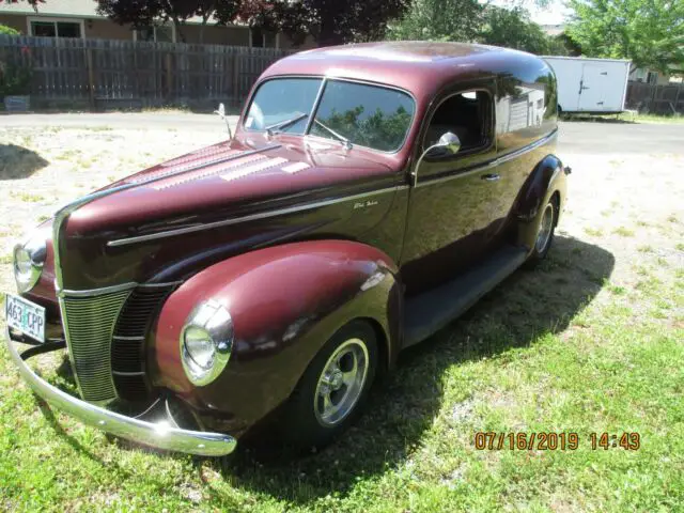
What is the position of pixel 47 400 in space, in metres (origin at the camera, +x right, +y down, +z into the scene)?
(-1.35, 0.66, 2.62)

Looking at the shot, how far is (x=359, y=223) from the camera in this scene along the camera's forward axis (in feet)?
11.1

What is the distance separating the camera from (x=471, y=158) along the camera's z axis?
409 centimetres

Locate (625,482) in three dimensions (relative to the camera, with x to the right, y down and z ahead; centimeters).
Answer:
(137, 110, 275)

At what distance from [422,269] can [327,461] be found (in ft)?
5.27

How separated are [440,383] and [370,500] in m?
1.10

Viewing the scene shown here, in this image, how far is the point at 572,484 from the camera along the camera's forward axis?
2779 millimetres

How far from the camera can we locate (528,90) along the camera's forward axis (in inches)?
193

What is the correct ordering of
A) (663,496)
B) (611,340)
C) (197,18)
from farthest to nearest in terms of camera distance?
(197,18) → (611,340) → (663,496)

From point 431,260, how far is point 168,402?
2118 millimetres

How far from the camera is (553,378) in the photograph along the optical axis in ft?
12.0

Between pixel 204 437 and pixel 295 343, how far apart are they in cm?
53

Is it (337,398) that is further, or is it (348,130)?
(348,130)

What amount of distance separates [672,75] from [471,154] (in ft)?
127

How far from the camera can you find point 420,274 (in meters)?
4.00

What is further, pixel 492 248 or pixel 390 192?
pixel 492 248

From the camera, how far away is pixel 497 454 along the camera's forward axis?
9.75 ft

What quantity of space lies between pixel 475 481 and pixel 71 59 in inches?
697

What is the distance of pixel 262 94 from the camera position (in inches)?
170

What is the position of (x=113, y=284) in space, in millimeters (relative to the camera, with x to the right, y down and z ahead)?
(-1029, 128, 2562)

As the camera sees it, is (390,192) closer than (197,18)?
Yes

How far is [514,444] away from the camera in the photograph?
3047 millimetres

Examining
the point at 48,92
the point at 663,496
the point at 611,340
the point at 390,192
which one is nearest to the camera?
the point at 663,496
